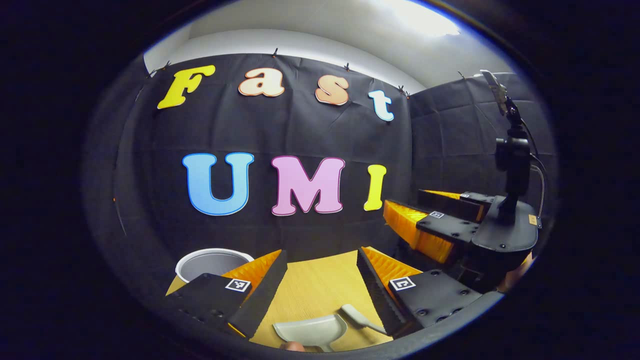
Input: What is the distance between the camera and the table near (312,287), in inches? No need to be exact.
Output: 18 in
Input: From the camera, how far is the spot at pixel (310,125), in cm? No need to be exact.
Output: 60 cm
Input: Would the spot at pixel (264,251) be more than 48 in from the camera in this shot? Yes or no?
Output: no
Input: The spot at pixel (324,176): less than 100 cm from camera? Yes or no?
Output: yes
